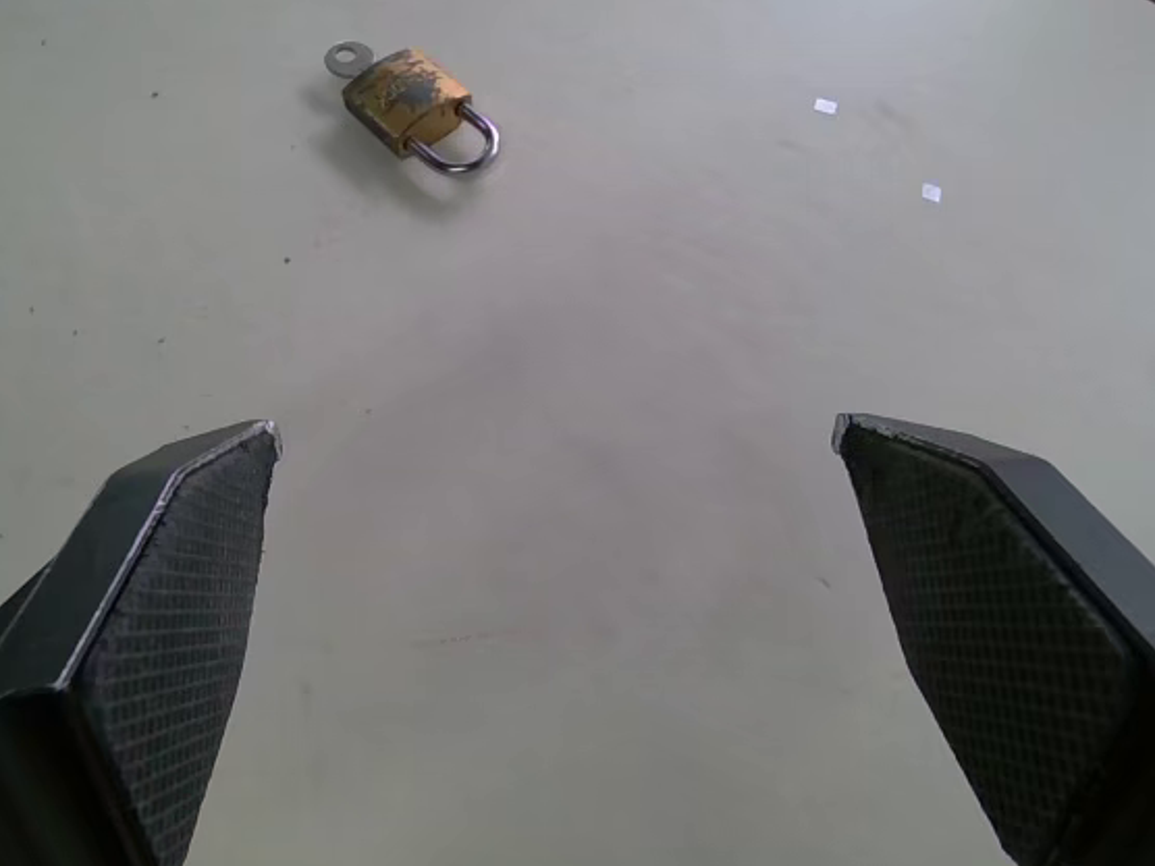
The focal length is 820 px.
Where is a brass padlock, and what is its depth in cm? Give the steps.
Position in the image: (404, 94)
Endpoints: (381, 138), (443, 71)
Size in the image = sqrt((443 - 381)^2 + (138 - 71)^2) = 91 px
Real size ≈ 2.3 cm
Depth = focal length * real size / size in the image = 820 * 2.3 / 91 = 20.7 cm
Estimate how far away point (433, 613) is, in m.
0.132
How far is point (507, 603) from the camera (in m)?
0.134
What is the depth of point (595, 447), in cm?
15.3
